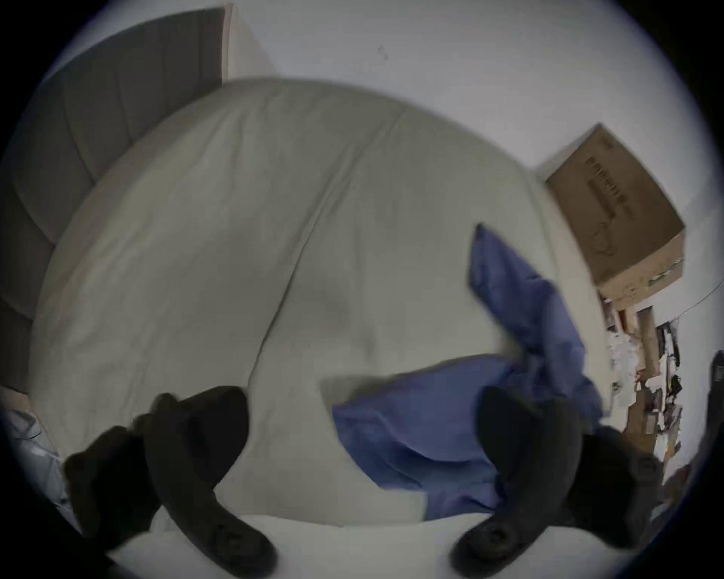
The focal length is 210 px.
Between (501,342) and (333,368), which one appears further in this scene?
(501,342)

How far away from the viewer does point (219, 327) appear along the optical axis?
162mm

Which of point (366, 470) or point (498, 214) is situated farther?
point (498, 214)

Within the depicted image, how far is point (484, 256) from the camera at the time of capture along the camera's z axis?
0.888 ft

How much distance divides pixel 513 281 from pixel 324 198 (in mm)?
283

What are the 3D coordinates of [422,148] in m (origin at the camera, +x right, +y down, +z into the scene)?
(0.129, -0.305, 0.384)

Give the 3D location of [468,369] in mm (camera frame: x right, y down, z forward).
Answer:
(112, 83, 199)

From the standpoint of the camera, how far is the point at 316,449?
5.64 inches

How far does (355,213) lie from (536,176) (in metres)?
0.97

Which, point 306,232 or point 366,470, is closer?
point 366,470

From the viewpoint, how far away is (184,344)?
5.75 inches

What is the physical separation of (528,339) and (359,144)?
411mm

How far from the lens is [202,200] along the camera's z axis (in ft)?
0.67

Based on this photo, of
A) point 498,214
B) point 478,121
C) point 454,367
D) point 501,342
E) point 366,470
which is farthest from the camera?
point 478,121

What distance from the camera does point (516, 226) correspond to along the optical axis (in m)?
0.36

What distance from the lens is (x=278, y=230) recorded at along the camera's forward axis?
0.21 meters

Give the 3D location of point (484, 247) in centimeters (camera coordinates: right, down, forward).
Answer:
(18.0, -6.4, 28.0)

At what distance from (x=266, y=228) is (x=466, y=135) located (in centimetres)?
72.7

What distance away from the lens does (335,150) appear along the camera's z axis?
0.983ft

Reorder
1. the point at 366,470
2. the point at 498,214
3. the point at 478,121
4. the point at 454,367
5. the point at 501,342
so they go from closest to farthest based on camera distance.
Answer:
the point at 366,470 < the point at 454,367 < the point at 501,342 < the point at 498,214 < the point at 478,121

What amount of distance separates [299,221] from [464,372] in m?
0.24

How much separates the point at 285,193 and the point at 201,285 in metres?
0.15

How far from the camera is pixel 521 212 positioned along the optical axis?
15.92 inches
